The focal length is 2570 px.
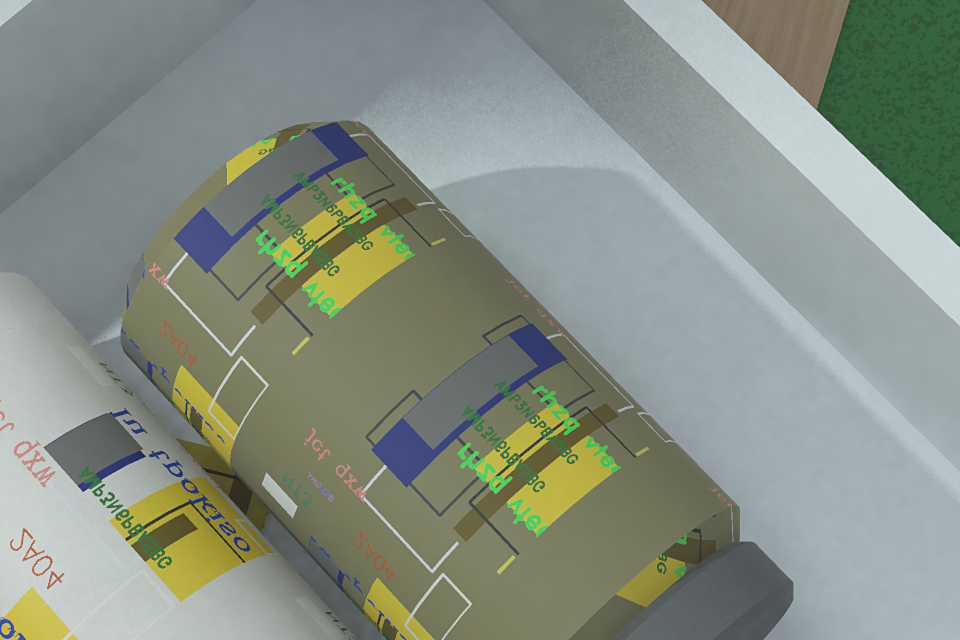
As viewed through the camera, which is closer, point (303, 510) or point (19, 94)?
point (303, 510)

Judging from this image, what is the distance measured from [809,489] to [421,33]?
0.137 metres

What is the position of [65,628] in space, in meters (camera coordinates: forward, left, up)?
(0.485, 0.078, -0.058)

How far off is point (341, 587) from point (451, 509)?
0.039m

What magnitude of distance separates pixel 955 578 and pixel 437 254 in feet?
0.441

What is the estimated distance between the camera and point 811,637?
543 millimetres

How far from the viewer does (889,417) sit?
55.7 centimetres

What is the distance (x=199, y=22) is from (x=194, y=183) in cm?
3.6

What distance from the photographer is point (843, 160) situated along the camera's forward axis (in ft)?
1.637

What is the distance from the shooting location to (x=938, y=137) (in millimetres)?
581

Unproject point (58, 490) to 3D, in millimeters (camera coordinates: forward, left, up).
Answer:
(493, 81, -33)

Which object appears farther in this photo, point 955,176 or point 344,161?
point 955,176

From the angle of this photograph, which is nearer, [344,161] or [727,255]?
[344,161]

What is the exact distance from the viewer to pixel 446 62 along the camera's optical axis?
0.586m

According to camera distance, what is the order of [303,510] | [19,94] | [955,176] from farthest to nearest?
[955,176], [19,94], [303,510]

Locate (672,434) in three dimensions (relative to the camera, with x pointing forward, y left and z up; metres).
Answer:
(0.558, -0.042, -0.025)

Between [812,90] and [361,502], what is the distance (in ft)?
0.524

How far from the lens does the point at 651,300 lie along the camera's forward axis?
0.567 metres

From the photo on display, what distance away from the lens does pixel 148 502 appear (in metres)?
0.497

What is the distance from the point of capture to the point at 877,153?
1.903 feet

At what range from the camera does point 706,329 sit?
1.853ft

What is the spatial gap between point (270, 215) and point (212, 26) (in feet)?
0.319

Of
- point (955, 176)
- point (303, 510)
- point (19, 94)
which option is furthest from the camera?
point (955, 176)
